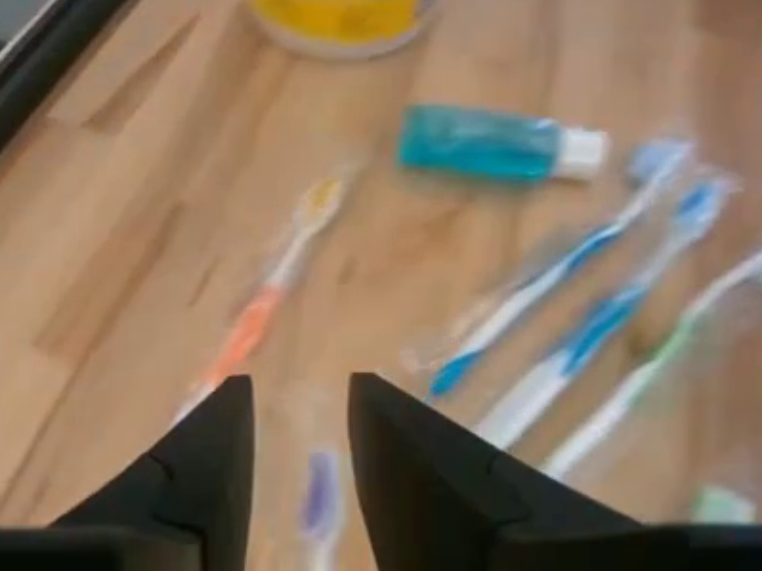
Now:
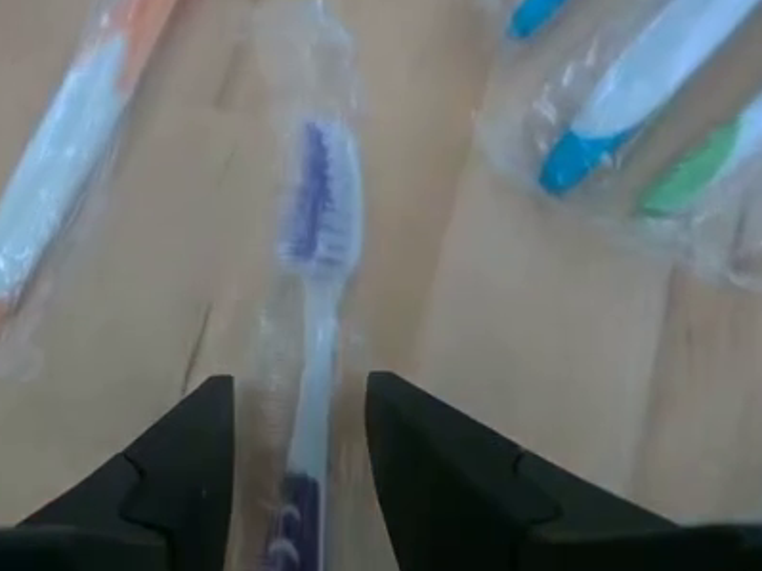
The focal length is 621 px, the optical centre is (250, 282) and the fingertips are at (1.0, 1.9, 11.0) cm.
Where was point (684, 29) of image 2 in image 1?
[521, 404]
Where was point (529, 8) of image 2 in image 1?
[440, 381]
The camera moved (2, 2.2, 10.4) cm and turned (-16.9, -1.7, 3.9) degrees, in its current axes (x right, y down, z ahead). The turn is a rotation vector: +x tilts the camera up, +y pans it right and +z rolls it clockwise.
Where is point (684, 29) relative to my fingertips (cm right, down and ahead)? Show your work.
Same point in image 1: (521, 404)
Lens distortion: small
With the camera's turn undone = (521, 404) rotated by (16.9, 1.7, -3.9) degrees = (542, 200)
Parallax in y = 200 - 29 = 171 px
Pixels from centre = 200 - 282 = -82 px
Depth = (focal length × move down - pixels from centre × move ahead) / parallax = (621 × 2.2 - (-82) × 10.4) / 171 = (1366.2 - (-852.8)) / 171 = 2219 / 171 = 13.0 cm
Right of the camera ≈ 9.2 cm
Down from the camera ≈ -5.4 cm
From the fingertips = (right, down, depth) - fingertips = (9.2, -5.4, 13.0) - (1.0, 1.9, 11.0) = (8.2, -7.3, 2.0) cm
Between the fingers? no
